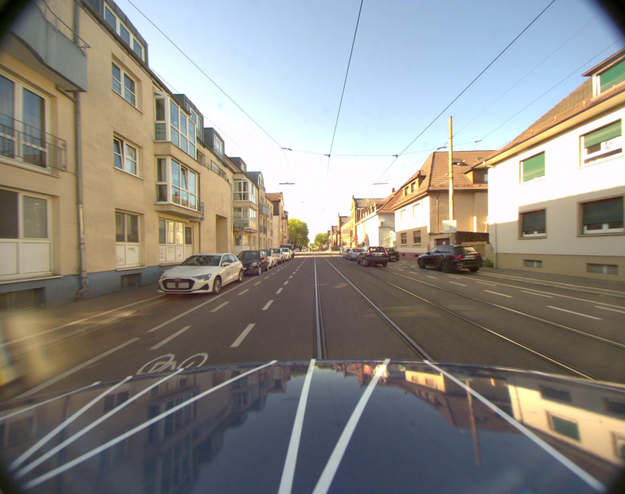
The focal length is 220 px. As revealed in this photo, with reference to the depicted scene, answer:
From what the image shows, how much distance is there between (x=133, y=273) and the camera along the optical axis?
8.50 m

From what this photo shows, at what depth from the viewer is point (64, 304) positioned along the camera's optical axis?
612 cm

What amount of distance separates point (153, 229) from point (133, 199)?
1.50 metres

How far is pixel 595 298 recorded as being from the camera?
22.8ft

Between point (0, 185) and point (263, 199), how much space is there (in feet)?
86.0

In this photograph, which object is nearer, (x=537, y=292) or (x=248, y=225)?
(x=537, y=292)

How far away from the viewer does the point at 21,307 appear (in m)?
5.40

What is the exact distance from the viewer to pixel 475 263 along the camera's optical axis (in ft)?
39.3

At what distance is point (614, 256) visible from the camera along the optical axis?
827 centimetres

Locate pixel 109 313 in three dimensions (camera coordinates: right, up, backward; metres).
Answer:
(-5.45, -1.72, -5.87)

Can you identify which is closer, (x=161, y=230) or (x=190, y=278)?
(x=190, y=278)

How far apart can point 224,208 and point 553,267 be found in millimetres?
20114

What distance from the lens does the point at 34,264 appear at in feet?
18.6

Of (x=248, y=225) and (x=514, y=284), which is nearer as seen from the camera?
(x=514, y=284)

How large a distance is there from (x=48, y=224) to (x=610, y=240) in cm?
1867

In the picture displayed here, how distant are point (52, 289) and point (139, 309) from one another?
6.94 ft

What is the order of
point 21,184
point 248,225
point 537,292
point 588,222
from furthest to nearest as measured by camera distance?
point 248,225, point 588,222, point 537,292, point 21,184

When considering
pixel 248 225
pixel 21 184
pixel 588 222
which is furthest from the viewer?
pixel 248 225

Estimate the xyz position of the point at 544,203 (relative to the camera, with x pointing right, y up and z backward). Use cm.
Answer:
(1131, 222, -1074)

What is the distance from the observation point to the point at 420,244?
23.3m

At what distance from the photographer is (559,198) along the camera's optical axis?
10.1 metres

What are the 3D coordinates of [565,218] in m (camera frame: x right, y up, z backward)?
(11.31, 1.40, -9.85)

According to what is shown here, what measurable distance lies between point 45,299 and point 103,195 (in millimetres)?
3501
